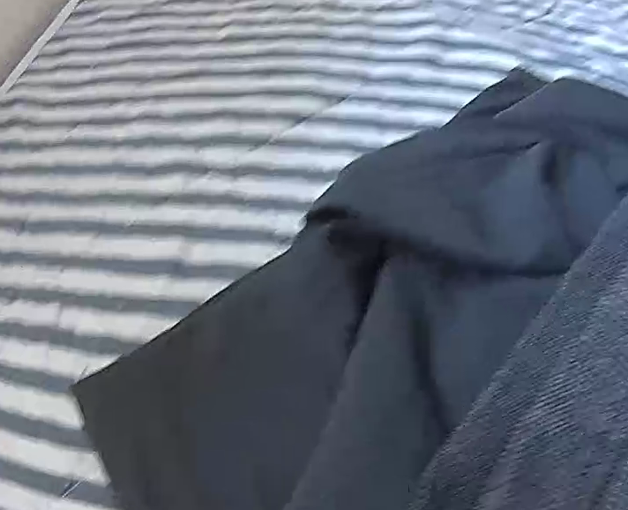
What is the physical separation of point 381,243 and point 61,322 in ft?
0.49

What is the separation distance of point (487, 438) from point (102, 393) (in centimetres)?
15.0

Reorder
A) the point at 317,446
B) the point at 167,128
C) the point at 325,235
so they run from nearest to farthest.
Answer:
the point at 317,446, the point at 325,235, the point at 167,128

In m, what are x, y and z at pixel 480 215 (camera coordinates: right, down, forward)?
(0.066, -0.018, 0.210)

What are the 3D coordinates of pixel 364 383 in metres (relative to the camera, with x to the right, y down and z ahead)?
(0.018, 0.045, 0.183)

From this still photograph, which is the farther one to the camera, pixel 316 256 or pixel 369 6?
pixel 369 6

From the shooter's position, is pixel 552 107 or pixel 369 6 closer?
pixel 552 107

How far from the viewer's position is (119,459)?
185mm

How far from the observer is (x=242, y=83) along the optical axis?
332mm

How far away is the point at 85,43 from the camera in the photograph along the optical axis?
0.39 meters

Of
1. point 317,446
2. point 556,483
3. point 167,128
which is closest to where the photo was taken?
point 556,483

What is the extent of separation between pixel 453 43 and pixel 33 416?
327 mm

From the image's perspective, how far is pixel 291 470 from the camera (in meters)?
0.17

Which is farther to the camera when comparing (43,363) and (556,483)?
(43,363)

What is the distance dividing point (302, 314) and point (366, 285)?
2.7 cm

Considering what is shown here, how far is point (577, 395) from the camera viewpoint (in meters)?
0.14

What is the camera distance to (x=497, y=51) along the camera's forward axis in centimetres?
33.0

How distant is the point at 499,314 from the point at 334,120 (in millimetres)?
152

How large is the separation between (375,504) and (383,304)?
0.07m

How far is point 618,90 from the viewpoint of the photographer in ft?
1.01

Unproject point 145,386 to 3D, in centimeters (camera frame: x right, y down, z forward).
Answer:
(-6.7, 5.0, 20.1)

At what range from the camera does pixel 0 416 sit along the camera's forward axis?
0.667 feet

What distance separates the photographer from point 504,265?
0.20 m
